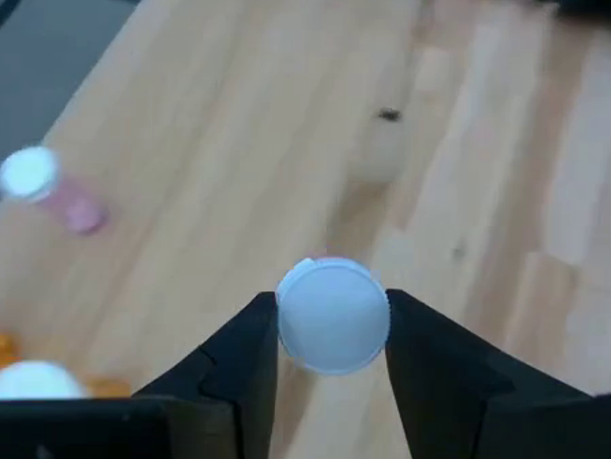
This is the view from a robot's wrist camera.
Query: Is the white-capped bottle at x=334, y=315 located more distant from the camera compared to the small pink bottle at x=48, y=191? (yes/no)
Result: No.
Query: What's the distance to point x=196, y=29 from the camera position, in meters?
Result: Somewhere near 0.314 m.
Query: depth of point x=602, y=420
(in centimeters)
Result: Somewhere near 4.1 cm.
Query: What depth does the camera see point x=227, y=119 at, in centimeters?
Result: About 28.6 cm.
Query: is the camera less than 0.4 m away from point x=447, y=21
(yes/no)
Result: No.
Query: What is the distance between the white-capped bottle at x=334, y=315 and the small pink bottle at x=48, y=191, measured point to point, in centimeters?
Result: I get 17.4 cm.
